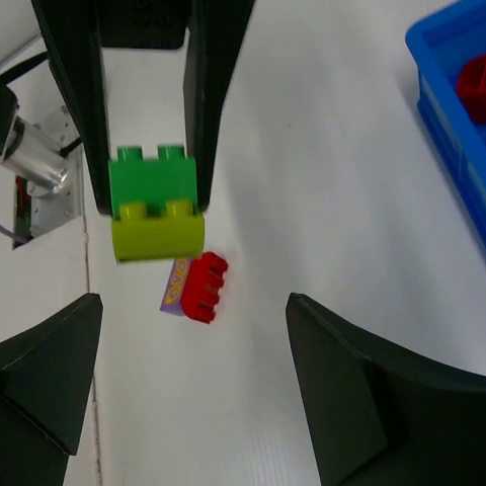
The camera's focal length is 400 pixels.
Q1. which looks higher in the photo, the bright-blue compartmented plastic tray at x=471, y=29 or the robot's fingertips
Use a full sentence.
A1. In the photo, the bright-blue compartmented plastic tray at x=471, y=29 appears higher than the robot's fingertips.

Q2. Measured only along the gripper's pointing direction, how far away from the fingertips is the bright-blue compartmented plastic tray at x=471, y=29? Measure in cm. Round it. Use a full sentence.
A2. To be level with the bright-blue compartmented plastic tray at x=471, y=29, the gripper must still advance 21 centimetres.

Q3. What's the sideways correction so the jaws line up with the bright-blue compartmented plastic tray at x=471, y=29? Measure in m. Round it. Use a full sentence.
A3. The arm's lateral step to align the jaws with the bright-blue compartmented plastic tray at x=471, y=29 is 0.20 metres right.

